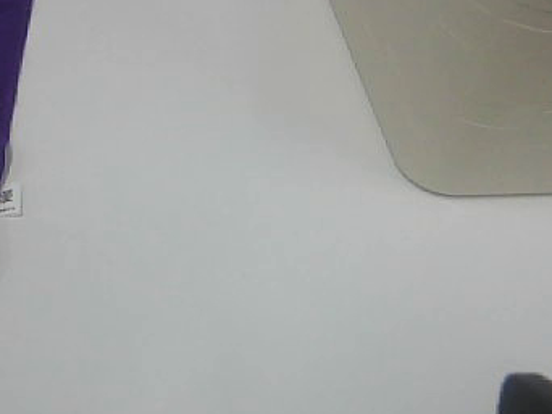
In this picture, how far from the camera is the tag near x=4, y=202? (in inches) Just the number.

17.4

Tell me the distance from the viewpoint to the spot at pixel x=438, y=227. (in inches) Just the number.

18.9

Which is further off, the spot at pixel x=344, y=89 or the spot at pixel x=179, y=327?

spot at pixel x=344, y=89

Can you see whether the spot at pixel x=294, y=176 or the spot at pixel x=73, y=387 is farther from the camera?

spot at pixel x=294, y=176

